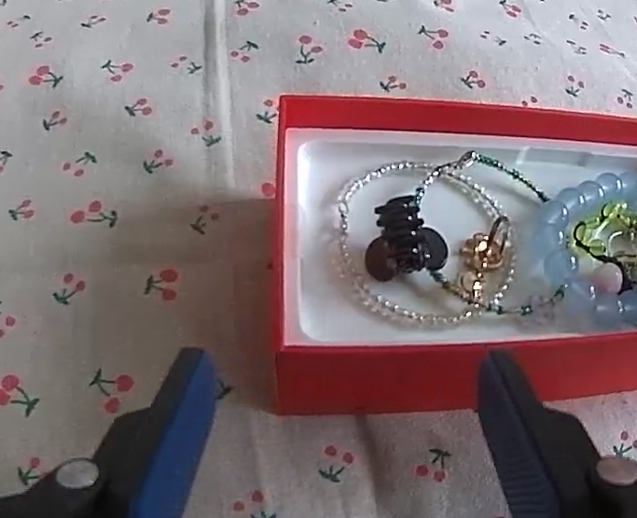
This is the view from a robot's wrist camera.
Measured from the camera, pixel (411, 294) is 17 centimetres away.
Seen from the camera, of pixel (610, 31) and pixel (115, 105) the further one is pixel (610, 31).
The distance from pixel (63, 360) to pixel (226, 368) is 6 centimetres.
Measured point to point, pixel (610, 31) and pixel (454, 109) are 20 centimetres apart.
The scene depth at pixel (32, 391) is 17 centimetres.
The Euclidean distance from pixel (32, 391) to pixel (115, 105) measures 13 centimetres.
Seen from the camera, pixel (454, 109) lies at a depth of 19 centimetres.
In camera coordinates, pixel (63, 360) has a depth of 18 centimetres.
